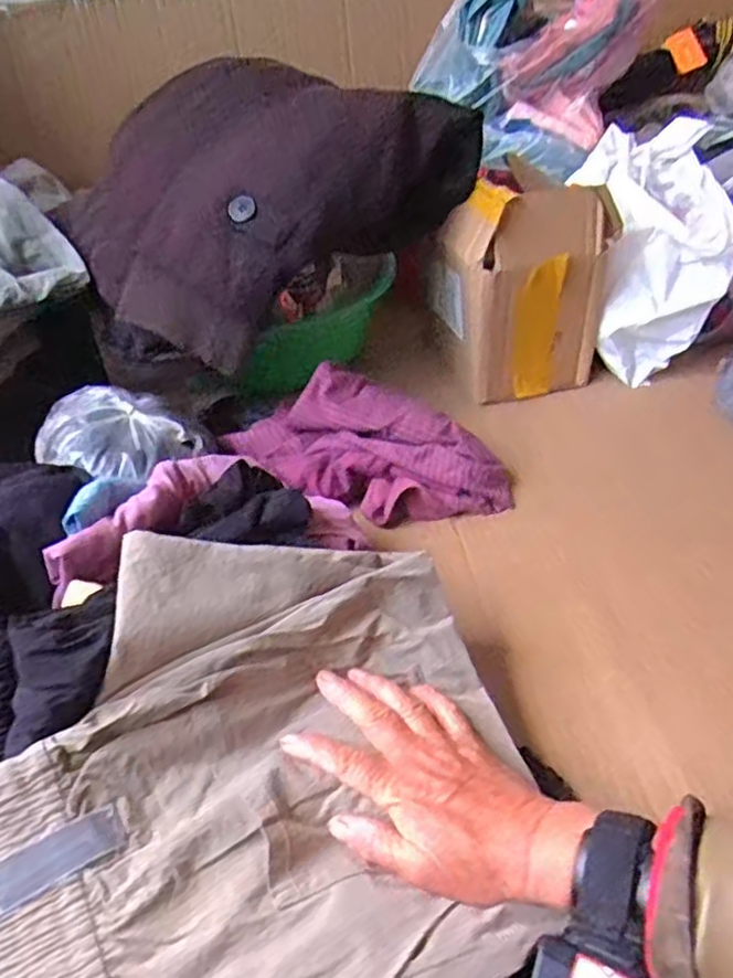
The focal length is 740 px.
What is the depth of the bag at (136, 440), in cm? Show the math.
Edge pixels: (48, 413), (215, 450)
Physical size ≈ 15.6 cm
Apparent size = √((215 − 48)² + (450 − 413)²) = 171 px
Distance from the camera = focal length × physical size ÷ apparent size = 740 × 15.6 ÷ 171 = 67.5 cm
